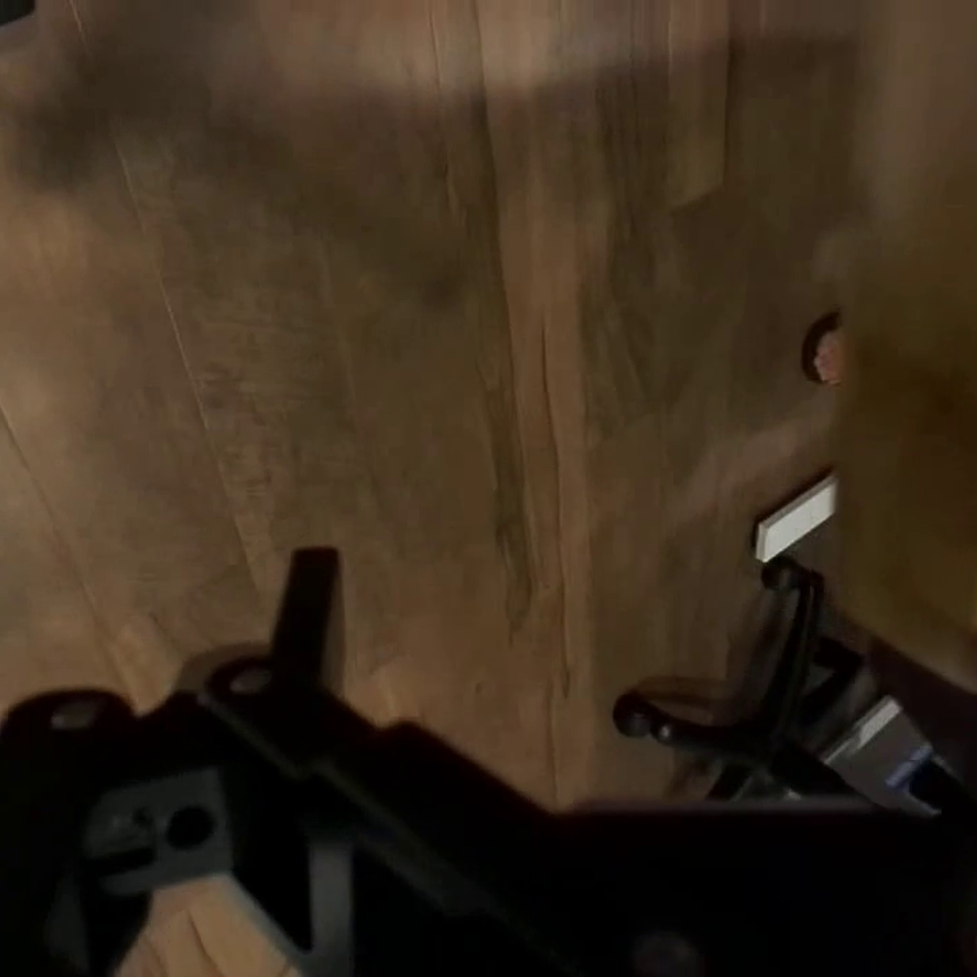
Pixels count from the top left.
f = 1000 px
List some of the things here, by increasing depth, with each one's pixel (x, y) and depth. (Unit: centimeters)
round brown object: [822, 348]; 146.9 cm
black office chair base: [813, 672]; 182.3 cm

